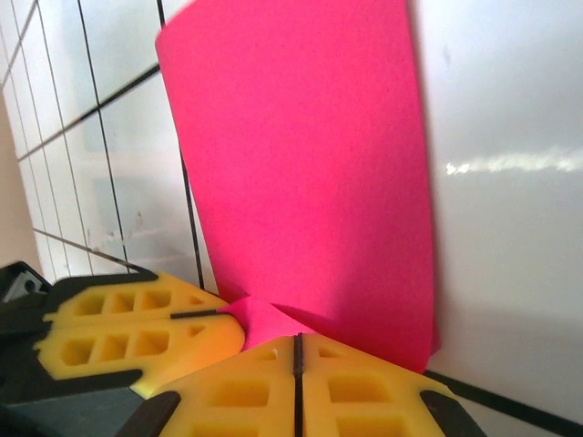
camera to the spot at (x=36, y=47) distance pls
30.7 cm.
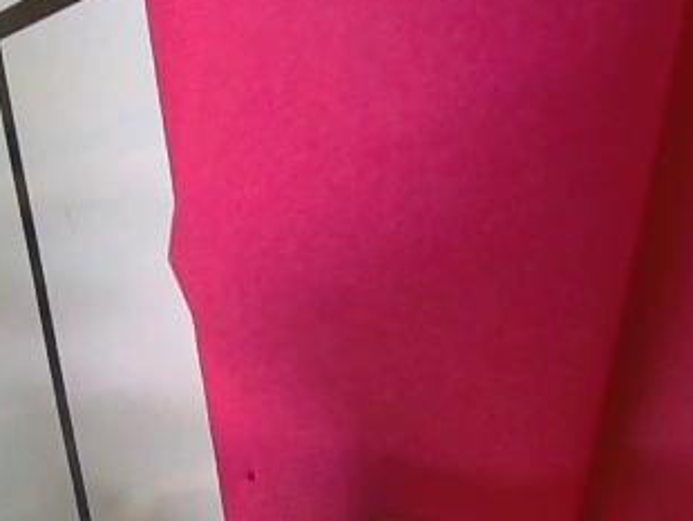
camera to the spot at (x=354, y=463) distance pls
9.3 cm.
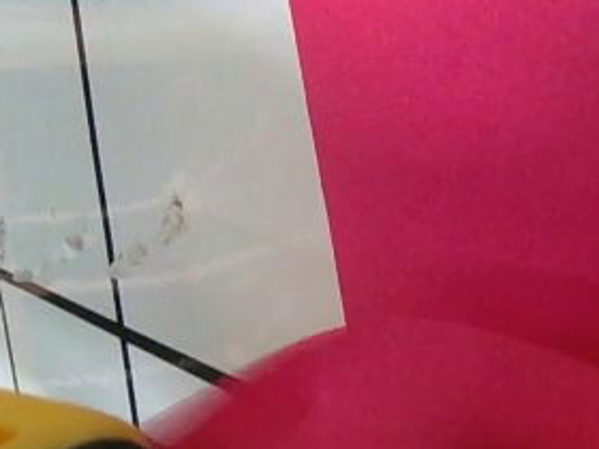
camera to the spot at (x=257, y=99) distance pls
13.9 cm.
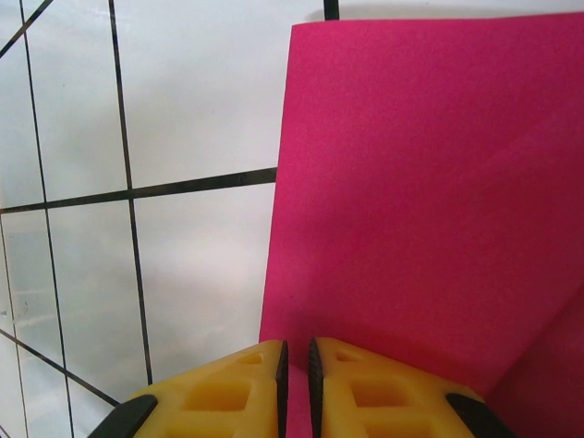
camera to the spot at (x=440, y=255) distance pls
7.0 cm.
